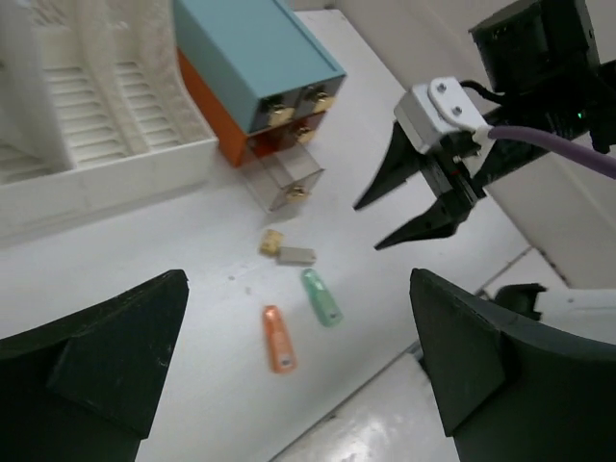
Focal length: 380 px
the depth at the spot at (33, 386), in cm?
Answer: 7.0 cm
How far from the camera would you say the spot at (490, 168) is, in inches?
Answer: 12.0 in
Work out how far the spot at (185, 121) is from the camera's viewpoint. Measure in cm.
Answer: 53.5 cm
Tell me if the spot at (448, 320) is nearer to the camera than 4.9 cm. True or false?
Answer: false
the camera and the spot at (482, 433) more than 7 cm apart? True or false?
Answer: true
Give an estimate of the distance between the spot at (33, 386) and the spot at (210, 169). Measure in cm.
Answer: 51.9 cm
